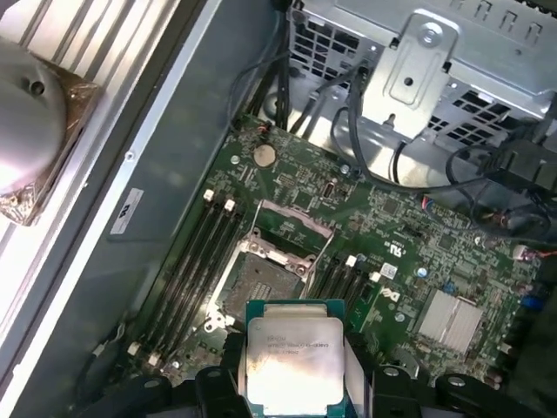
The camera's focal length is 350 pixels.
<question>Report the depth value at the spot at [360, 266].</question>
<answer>29.0 cm</answer>
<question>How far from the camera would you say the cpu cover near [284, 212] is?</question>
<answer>31.3 cm</answer>
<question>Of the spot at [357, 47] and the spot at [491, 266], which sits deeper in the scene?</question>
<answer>the spot at [491, 266]</answer>
